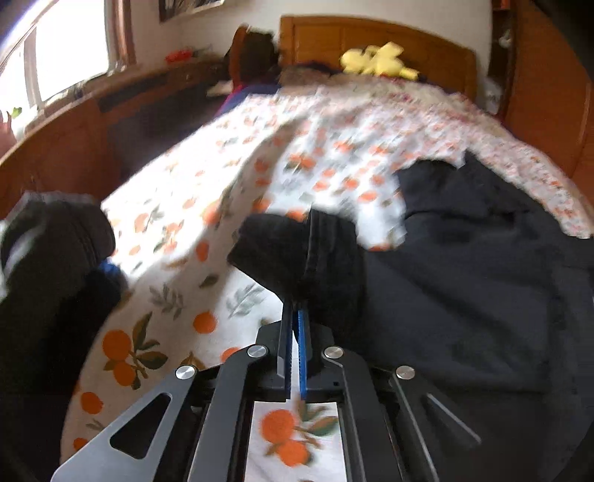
depth of the point at (400, 121)
Use a full sentence. Answer: In camera coordinates, the point at (400, 121) has a depth of 544 mm.
What's the camera depth reading for the point at (450, 195)? Use a full sentence. Answer: The depth of the point at (450, 195) is 271 mm.
Which is nearest the camera out of the point at (389, 357) and the point at (168, 125)? Use a full sentence. Answer: Of the point at (389, 357) and the point at (168, 125), the lower depth value goes to the point at (389, 357).
